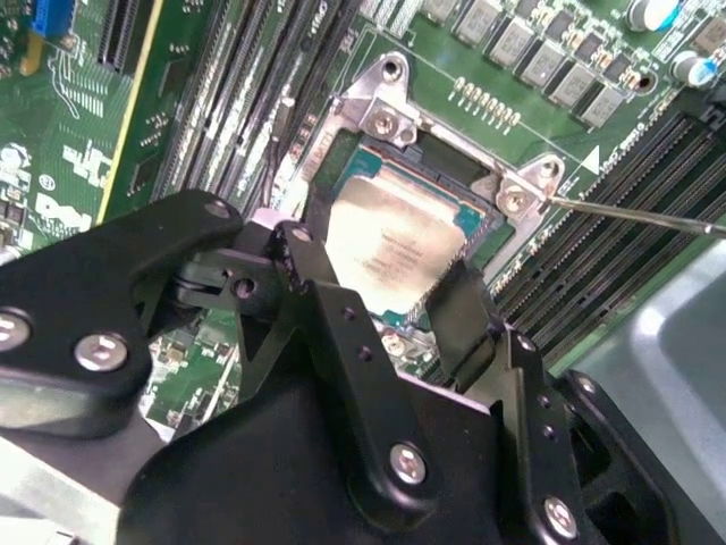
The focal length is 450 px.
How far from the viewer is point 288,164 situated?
0.141 m

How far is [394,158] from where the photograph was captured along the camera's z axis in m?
0.135

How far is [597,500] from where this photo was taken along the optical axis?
0.092 m

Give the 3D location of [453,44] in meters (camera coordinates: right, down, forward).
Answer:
(0.025, -0.061, 0.121)

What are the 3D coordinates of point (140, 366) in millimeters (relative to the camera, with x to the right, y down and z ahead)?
(-30, 13, 60)

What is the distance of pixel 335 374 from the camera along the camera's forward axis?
72 millimetres

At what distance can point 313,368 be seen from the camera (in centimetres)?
8.0

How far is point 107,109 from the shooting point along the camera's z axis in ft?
0.446

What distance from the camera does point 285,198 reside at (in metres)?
0.147

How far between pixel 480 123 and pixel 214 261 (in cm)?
8.5

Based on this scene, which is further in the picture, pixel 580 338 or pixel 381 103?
pixel 580 338

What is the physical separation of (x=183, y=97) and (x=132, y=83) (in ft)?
0.056

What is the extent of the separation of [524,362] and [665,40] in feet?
0.305

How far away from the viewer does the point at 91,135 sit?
0.141m

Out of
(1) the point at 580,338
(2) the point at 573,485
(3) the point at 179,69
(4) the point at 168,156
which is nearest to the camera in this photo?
(2) the point at 573,485

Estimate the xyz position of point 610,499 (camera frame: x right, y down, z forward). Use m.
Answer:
(0.051, 0.047, 0.091)

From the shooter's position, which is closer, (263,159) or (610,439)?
(610,439)

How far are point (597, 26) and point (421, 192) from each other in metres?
0.063

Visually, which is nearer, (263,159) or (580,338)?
(263,159)

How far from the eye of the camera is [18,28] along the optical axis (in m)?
0.111

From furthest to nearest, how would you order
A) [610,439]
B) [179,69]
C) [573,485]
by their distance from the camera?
[179,69] > [610,439] > [573,485]

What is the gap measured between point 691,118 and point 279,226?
0.380 feet

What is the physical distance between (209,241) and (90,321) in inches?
1.43
